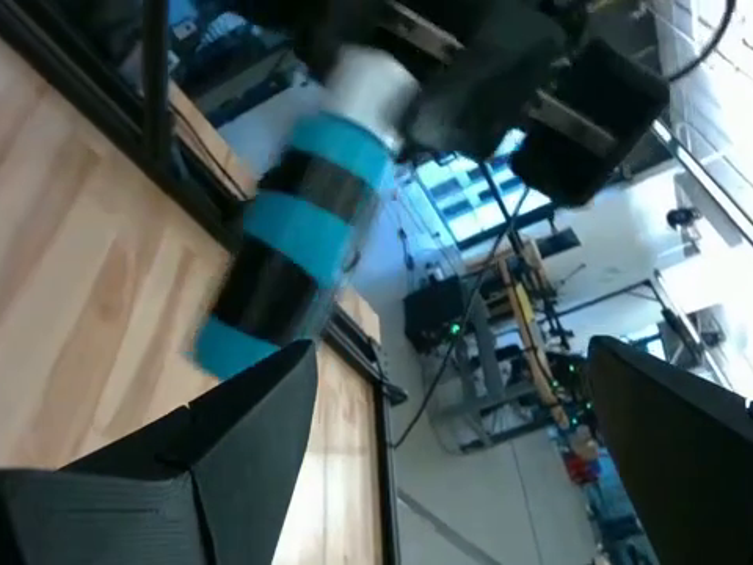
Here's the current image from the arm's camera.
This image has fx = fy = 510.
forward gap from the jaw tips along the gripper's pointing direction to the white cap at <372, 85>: 0.05 metres
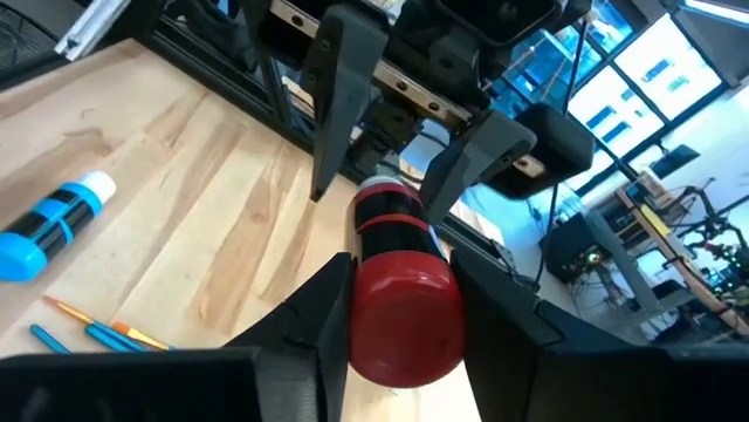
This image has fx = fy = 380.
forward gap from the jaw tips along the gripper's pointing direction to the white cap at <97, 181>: 0.20 metres
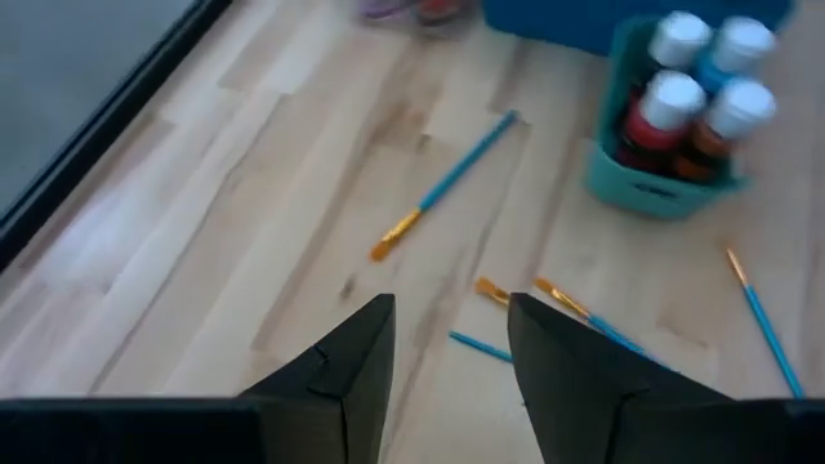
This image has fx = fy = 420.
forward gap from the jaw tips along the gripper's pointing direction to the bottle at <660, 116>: 0.17 metres
